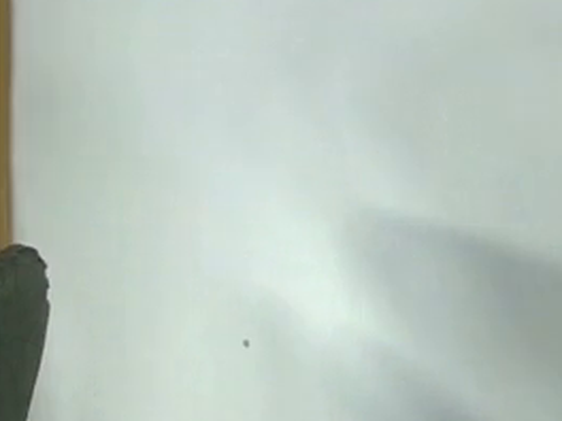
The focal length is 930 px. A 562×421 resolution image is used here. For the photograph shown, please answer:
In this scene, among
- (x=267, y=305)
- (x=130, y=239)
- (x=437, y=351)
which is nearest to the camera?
(x=437, y=351)

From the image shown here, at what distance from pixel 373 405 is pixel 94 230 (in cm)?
15.1

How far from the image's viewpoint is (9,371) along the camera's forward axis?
0.134 meters

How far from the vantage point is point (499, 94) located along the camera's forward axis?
0.661 feet

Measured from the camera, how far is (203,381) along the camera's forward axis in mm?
301

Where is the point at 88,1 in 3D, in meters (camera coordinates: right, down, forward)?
(-0.070, -0.077, 0.337)

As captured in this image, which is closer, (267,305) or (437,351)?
(437,351)

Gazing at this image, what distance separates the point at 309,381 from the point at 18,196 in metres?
0.193

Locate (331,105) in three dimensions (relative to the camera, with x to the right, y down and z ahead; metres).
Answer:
(0.013, -0.028, 0.244)

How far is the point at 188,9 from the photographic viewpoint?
0.950 feet

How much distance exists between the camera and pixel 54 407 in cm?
38.8

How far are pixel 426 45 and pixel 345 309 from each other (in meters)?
0.073

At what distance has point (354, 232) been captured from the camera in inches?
9.49

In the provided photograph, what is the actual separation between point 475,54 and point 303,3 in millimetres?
61

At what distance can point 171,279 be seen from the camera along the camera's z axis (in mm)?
312

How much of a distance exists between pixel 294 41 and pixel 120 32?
0.306 feet

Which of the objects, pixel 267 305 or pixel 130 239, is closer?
pixel 267 305

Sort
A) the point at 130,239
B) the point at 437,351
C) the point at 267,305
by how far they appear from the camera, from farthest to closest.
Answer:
1. the point at 130,239
2. the point at 267,305
3. the point at 437,351

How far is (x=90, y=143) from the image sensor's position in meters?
0.346

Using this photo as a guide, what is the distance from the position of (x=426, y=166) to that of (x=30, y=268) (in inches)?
4.22

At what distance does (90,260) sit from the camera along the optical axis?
35.4 centimetres

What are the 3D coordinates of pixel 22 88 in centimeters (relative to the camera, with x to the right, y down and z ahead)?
(-10.7, -5.1, 38.5)
